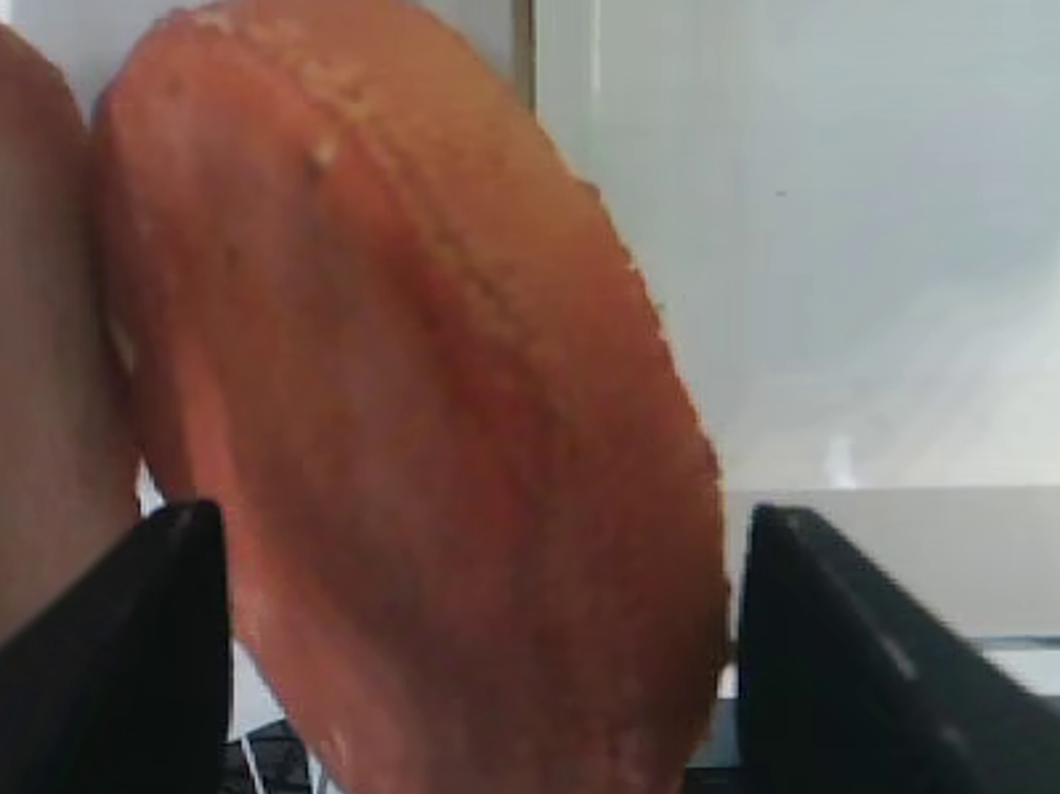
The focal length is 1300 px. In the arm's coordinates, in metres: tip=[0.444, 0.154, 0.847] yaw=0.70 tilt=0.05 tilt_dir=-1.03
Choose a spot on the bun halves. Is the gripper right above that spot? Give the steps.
Bun halves: pixel (394, 474)
Spot straight below the gripper: (486, 556)
Error right in the image ≈ -0.008 m
Error up in the image ≈ 0.011 m
Image right, in the arm's axes = (cos(yaw), sin(yaw)) = (cos(0.70), sin(0.70)) = (0.765, 0.644)
Image up, in the arm's axes = (-sin(yaw), cos(yaw)) = (-0.644, 0.765)
Move = error right × image right + error up × image up = -0.008 × (0.765, 0.644) + 0.011 × (-0.644, 0.765) = (-0.013, 0.003) m
Goal = tip + move = (0.444, 0.154) + (-0.013, 0.003) = (0.431, 0.157) m
Length of the move = √((-0.013)² + 0.003²) = 0.013 m
Lined up (within 0.02 m)? 0.013 < 0.02, so yes
